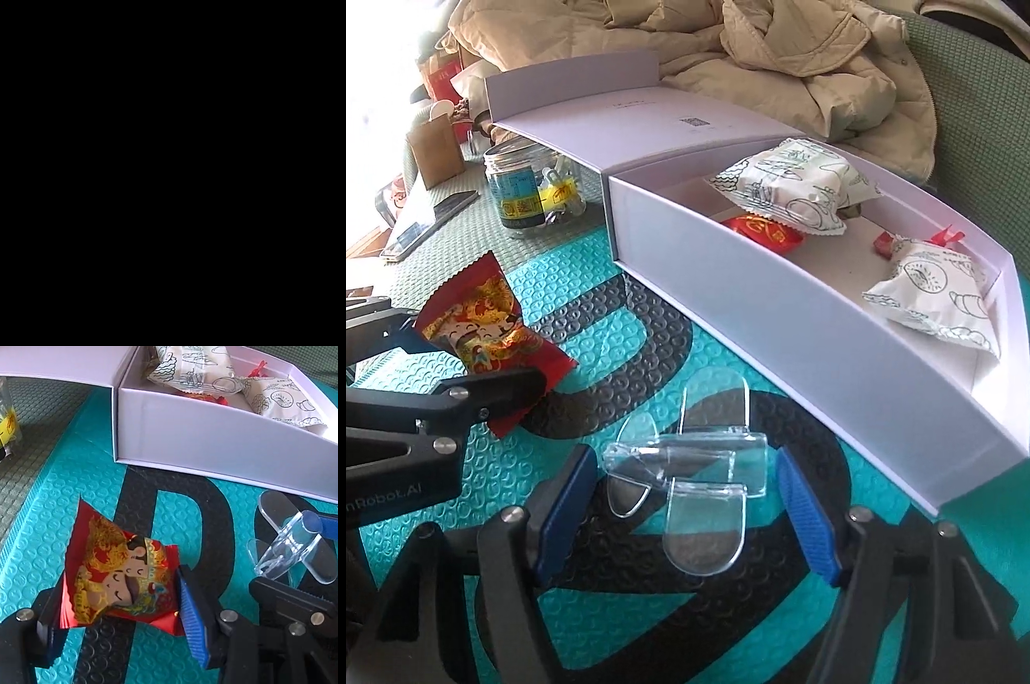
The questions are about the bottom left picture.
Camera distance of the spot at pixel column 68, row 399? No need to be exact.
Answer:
Depth: 9 inches.
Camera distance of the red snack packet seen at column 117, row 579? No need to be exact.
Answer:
Depth: 4 inches.
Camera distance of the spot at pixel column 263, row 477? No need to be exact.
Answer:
Depth: 7 inches.
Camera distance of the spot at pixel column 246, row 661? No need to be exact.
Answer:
Depth: 2 inches.
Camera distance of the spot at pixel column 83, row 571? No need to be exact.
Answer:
Depth: 4 inches.
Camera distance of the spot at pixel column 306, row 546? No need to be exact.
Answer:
Depth: 5 inches.
